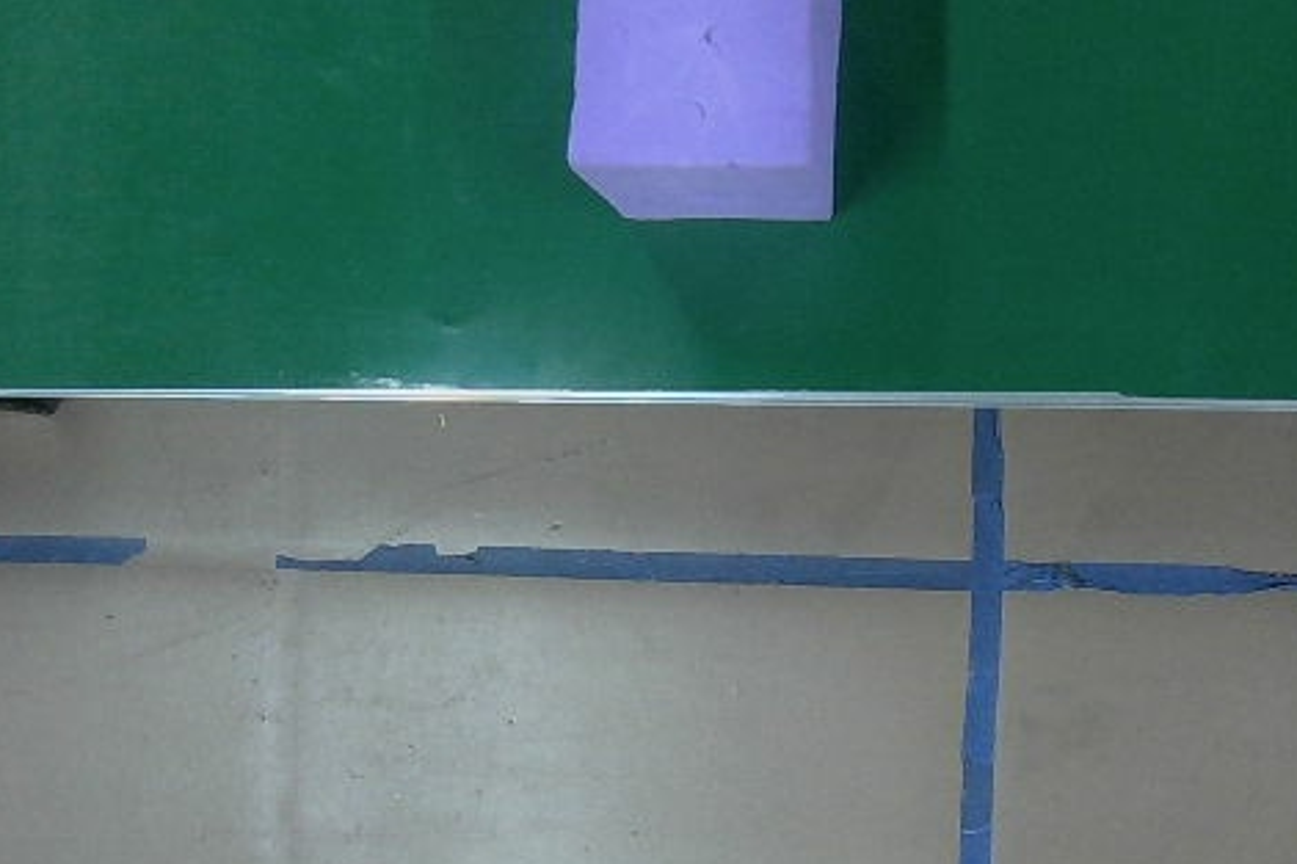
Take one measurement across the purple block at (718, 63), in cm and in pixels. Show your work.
Actual span ≈ 6.4 cm
Opposite edges: (575, 63), (840, 63)
Span in the image = 840 − 575 = 265 px
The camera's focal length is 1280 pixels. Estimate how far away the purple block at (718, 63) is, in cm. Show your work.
Depth = focal length × actual span / span in the image = 1280 × 6.4 / 265 = 30.9 cm
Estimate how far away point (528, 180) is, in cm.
36.6
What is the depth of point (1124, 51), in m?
0.341
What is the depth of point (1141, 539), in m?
0.417
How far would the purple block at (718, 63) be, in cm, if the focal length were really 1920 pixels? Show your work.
Depth = focal length × actual span / span in the image = 1920 × 6.4 / 265 = 46.4 cm
